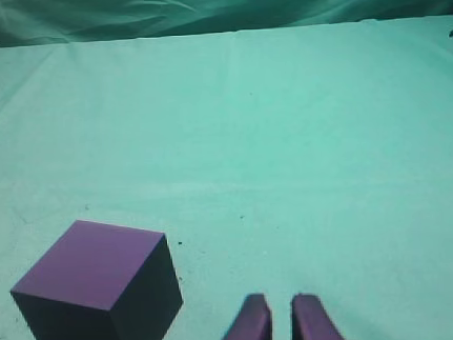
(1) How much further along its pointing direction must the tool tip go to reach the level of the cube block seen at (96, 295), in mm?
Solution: Roughly 100 millimeters ahead of the tips.
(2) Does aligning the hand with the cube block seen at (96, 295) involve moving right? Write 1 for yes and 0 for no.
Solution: 0
